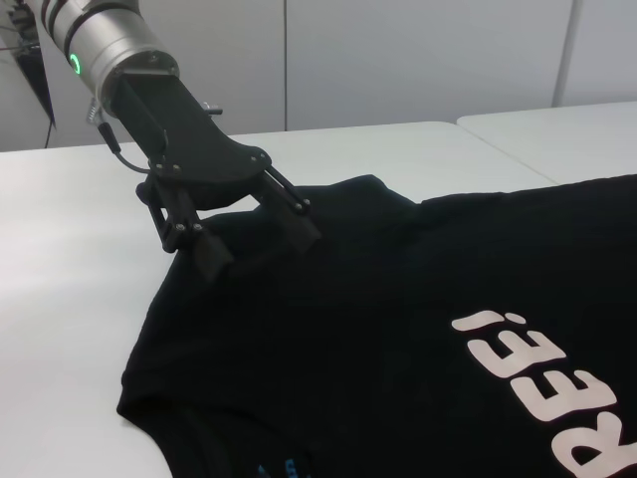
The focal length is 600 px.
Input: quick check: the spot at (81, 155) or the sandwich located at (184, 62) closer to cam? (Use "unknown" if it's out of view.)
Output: unknown
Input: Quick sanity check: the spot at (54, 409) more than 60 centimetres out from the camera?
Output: No
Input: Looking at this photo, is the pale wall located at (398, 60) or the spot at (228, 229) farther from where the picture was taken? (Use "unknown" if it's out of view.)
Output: pale wall located at (398, 60)
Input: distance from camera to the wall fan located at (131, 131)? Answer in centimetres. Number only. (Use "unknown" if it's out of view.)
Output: unknown
